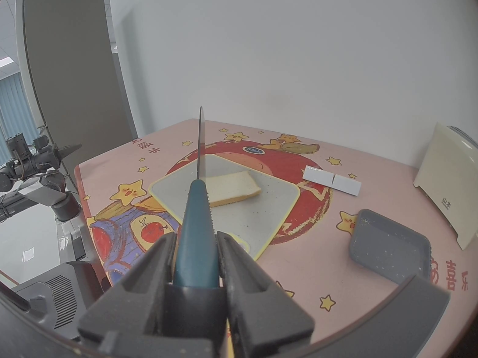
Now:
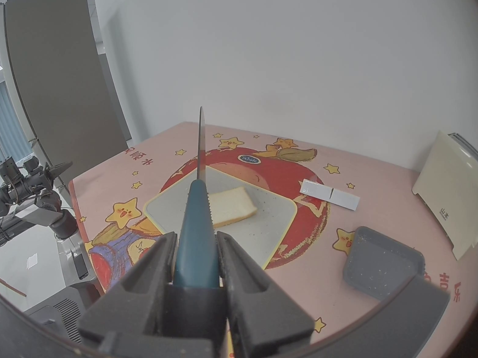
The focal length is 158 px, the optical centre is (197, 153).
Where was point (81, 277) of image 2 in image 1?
[78, 258]
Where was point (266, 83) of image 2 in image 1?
[271, 81]
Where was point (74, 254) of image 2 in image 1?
[73, 237]
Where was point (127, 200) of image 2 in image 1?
[133, 182]
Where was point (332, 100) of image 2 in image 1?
[334, 97]
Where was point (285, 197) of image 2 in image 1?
[288, 182]
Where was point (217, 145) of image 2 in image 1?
[222, 138]
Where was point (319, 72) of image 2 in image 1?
[322, 71]
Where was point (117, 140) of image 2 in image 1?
[124, 135]
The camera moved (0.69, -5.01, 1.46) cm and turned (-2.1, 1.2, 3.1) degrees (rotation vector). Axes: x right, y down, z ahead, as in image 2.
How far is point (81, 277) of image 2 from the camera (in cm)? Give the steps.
Same point in image 1: (78, 258)
Lens distortion: too large to triangulate
Depth ≈ 29.1 cm
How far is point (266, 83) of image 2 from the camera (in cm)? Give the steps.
Same point in image 1: (271, 81)
Lens distortion: too large to triangulate
Depth ≈ 45.6 cm
